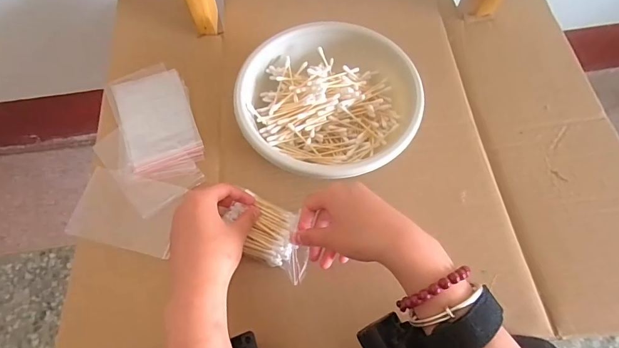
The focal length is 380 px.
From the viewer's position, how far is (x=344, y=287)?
1.206ft

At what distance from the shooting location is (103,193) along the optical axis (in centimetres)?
41.6

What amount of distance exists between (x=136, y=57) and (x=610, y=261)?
1.904 ft

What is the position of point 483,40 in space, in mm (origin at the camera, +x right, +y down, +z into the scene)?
(233, -180, 514)

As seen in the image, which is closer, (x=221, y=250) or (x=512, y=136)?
(x=221, y=250)

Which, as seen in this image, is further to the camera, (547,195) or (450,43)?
(450,43)

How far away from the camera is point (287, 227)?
0.372 m

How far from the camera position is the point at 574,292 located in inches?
14.08

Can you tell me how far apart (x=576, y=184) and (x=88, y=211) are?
0.526m

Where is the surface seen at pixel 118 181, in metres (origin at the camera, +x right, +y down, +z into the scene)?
(-0.215, 0.008, 0.424)

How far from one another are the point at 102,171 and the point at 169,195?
87 millimetres

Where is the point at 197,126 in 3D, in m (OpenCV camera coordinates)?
(-0.136, -0.058, 0.460)

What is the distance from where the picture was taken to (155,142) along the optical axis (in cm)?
44.7

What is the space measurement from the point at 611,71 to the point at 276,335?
3.946 ft

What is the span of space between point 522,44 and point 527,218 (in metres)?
0.245

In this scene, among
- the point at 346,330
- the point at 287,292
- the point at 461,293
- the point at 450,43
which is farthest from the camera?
the point at 450,43

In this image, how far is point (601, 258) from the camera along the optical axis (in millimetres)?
369

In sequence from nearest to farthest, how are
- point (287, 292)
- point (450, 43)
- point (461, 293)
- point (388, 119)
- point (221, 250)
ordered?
point (461, 293) < point (221, 250) < point (287, 292) < point (388, 119) < point (450, 43)

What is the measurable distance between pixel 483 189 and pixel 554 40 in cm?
24.1

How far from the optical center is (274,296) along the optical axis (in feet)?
1.241

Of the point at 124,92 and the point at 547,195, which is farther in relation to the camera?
the point at 124,92

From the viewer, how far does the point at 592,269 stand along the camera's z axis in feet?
1.201

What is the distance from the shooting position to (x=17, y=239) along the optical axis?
2.850ft
